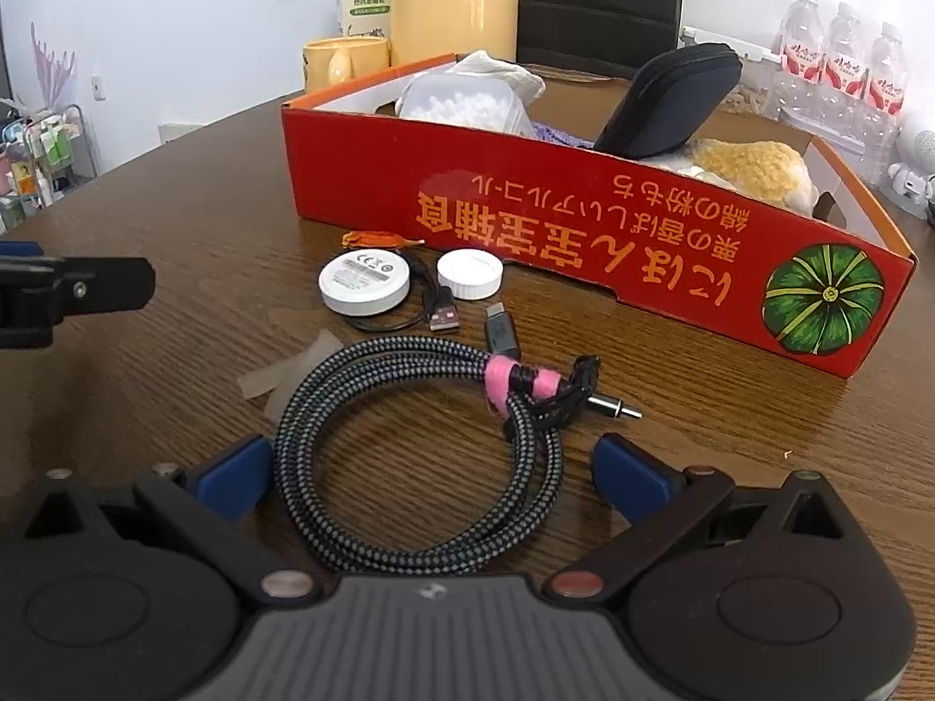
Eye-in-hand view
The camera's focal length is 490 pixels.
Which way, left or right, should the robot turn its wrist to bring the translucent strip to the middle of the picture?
Left
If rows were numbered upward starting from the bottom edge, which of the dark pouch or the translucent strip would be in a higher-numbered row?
The dark pouch
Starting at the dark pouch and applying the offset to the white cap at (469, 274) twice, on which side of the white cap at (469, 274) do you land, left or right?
Left
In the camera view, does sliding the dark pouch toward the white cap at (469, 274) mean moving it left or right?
Left
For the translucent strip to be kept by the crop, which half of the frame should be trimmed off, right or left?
Right
